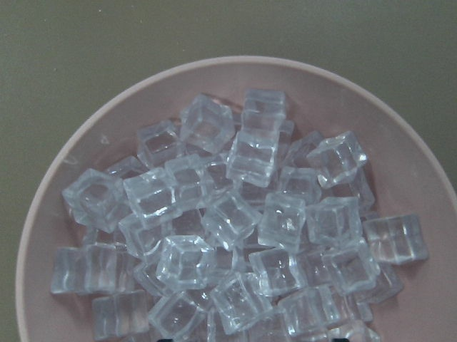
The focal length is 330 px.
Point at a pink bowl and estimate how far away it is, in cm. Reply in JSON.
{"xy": [410, 182], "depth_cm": 17.6}
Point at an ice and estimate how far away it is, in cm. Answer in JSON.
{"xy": [395, 241], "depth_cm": 17.8}
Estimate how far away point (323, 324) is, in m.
0.183
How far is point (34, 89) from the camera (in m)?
0.254
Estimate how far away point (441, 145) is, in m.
0.257
